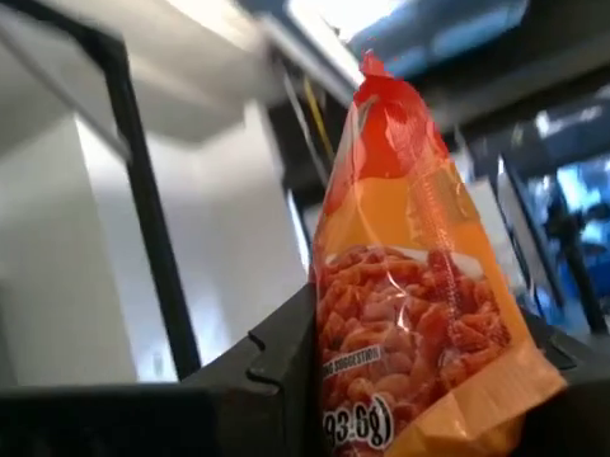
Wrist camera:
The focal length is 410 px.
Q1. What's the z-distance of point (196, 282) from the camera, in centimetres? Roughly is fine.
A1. about 368 centimetres

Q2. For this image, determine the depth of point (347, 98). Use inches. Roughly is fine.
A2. about 96 inches

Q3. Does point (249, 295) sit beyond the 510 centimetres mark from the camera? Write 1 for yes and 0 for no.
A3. 0

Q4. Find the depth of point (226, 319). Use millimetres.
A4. about 3812 millimetres

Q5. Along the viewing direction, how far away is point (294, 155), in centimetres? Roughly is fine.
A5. about 376 centimetres

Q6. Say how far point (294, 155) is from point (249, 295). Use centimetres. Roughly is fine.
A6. about 135 centimetres

